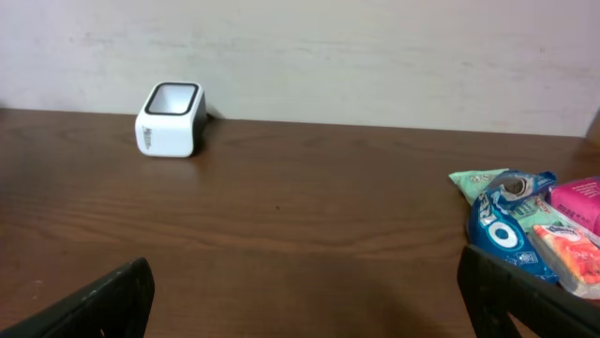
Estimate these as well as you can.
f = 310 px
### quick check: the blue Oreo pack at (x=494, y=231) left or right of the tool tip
Right.

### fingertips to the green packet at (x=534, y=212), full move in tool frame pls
The fingertips will meet the green packet at (x=534, y=212) after a gripper-frame move of 27.2 cm to the right, 12.0 cm down and 22.4 cm forward.

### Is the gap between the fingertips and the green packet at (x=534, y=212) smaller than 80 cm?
Yes

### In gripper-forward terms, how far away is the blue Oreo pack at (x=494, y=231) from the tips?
Roughly 18.5 cm ahead of the tips.

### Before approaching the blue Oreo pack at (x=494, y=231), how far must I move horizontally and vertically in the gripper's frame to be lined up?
Shift 20.2 cm to the right and 11.7 cm down.

